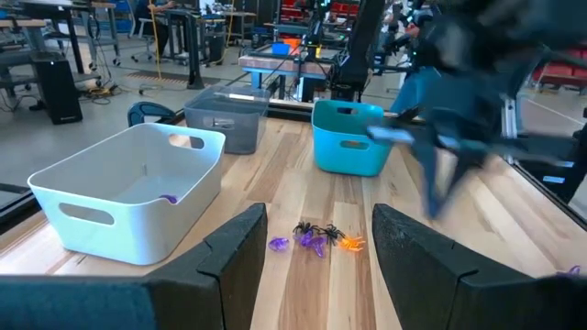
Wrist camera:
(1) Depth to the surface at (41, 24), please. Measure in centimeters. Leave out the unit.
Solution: 314.3
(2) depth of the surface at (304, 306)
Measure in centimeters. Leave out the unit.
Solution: 27.6
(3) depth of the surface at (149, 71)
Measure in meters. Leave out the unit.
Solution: 4.833
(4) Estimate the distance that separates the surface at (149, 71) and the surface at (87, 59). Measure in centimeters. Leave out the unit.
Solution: 125.5
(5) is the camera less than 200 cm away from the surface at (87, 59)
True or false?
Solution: false
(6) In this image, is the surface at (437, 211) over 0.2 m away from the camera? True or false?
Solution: true
